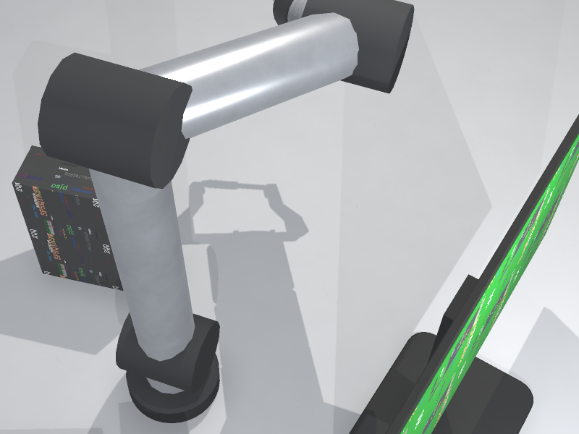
(1) What is the depth value of the surface at 42,235? Measure in mm. No need to be exact. Return JSON.
Solution: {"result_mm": 1125}
(2) please estimate depth for the surface at 48,235
Measure in mm. No need to be exact. Return JSON.
Solution: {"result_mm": 1122}
(3) Can you tell me whether the surface at 393,380 or the surface at 363,33 is closer to the camera? Return JSON.
Solution: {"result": "surface at 363,33"}
(4) What's the spatial distance between the surface at 315,62 and the surface at 465,150? Measure in mm. No need to be exact. Return JSON.
Solution: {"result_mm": 616}
(5) Estimate the distance between the camera and the surface at 315,62. Measure in mm. No need to be exact. Return JSON.
Solution: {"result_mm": 790}
(6) Is the surface at 143,59 less than 1000 millimetres out from the lens? Return JSON.
Solution: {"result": false}
